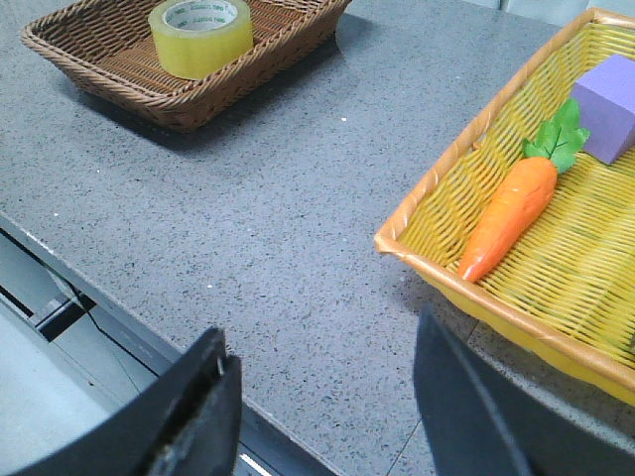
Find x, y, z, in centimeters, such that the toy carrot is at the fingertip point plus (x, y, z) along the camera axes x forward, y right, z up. (25.9, 15.7, 5.7)
